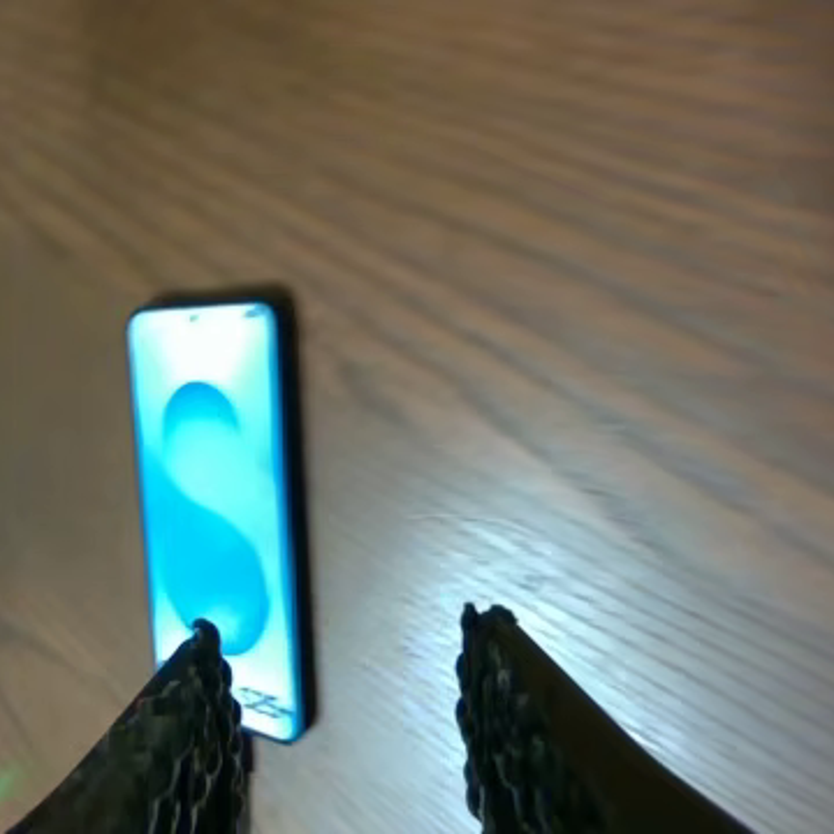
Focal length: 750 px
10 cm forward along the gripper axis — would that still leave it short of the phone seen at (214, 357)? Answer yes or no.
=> yes
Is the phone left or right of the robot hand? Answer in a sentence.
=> I'm going with left.
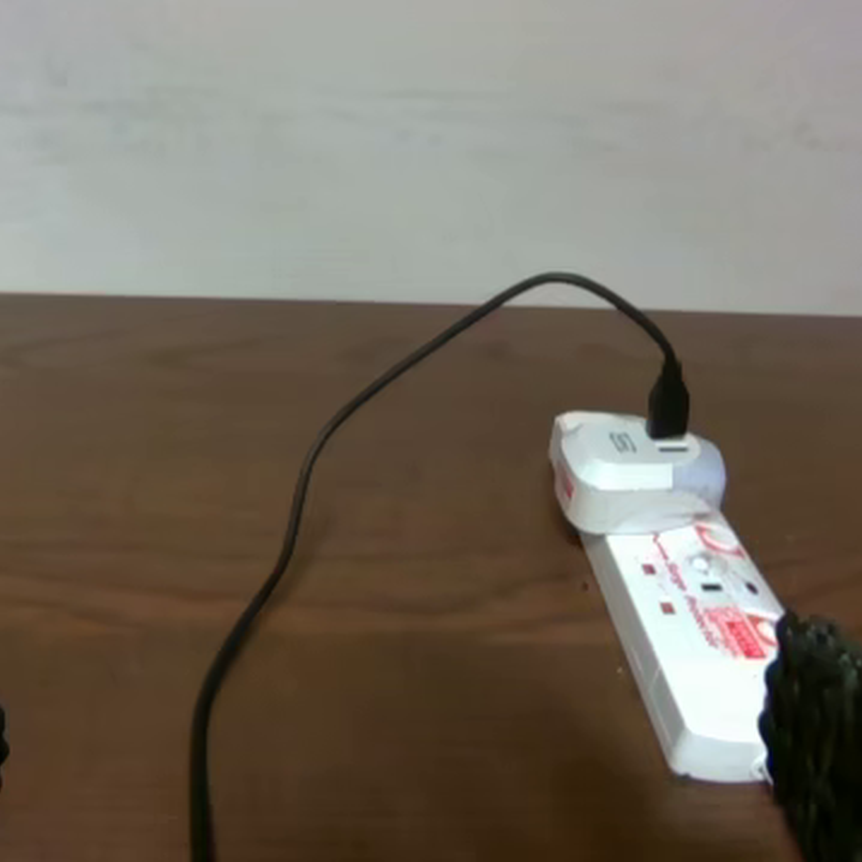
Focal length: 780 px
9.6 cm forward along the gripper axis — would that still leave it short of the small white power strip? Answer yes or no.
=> yes
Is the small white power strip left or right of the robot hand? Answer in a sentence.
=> I'm going with right.
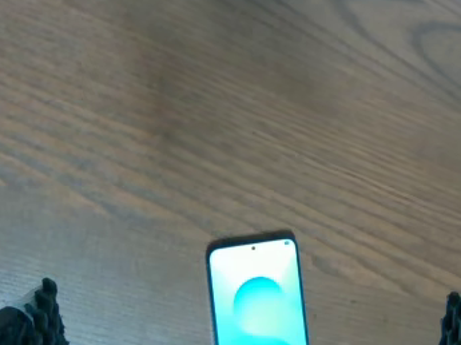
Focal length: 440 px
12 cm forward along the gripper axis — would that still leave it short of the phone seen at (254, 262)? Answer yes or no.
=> yes
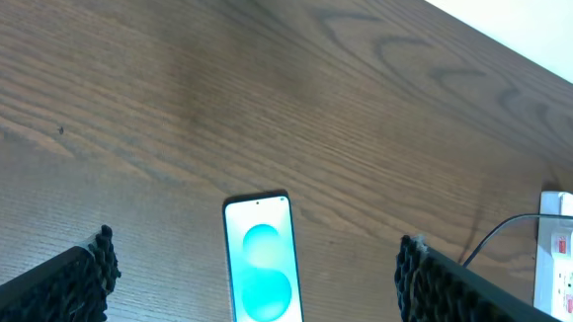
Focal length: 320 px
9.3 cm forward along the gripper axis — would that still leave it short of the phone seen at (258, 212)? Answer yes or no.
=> yes
